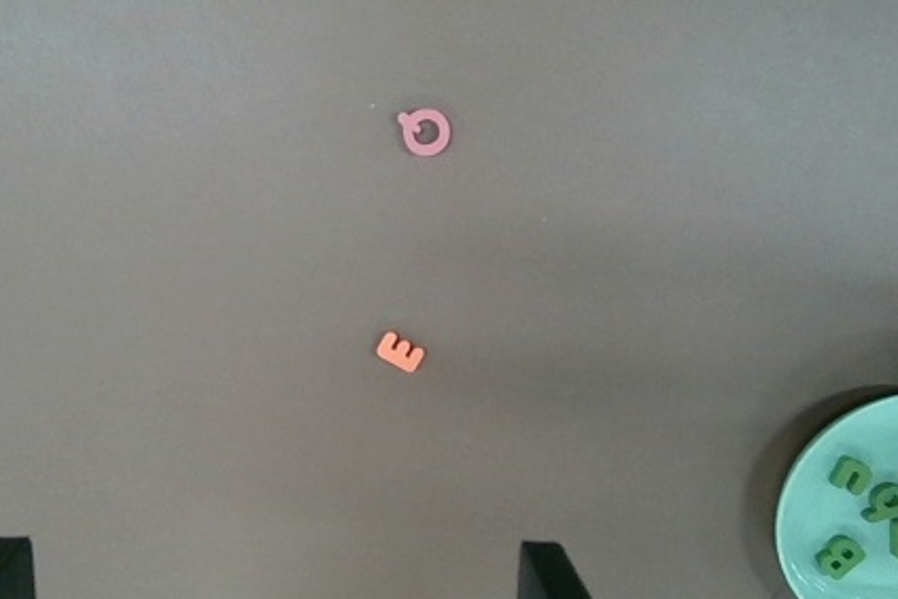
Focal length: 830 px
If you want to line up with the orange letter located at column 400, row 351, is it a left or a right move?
right

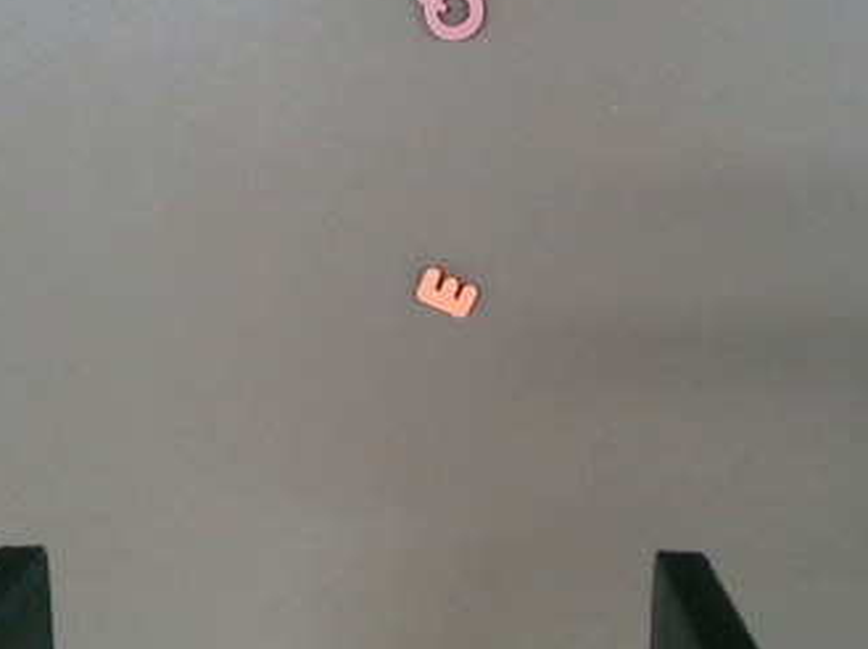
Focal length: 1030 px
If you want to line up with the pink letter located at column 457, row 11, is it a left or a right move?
right

